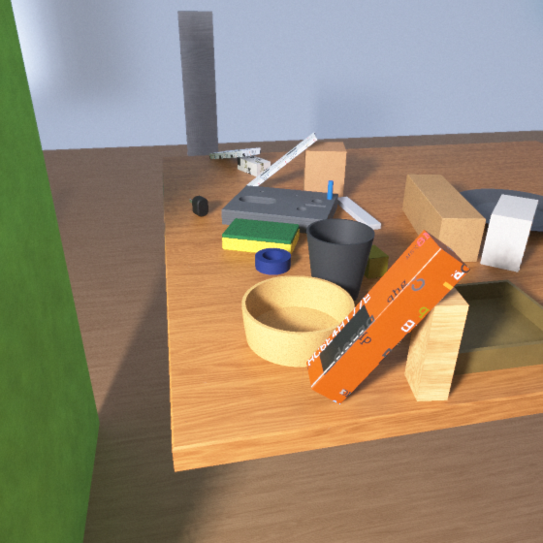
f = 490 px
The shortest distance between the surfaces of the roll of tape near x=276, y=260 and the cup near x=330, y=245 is 0.056 m.
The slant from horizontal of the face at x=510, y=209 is 0°.
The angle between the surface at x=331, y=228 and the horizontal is 82°.
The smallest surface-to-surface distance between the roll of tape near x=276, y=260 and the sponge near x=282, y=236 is 0.011 m.
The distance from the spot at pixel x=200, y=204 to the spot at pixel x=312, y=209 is 0.206 m.
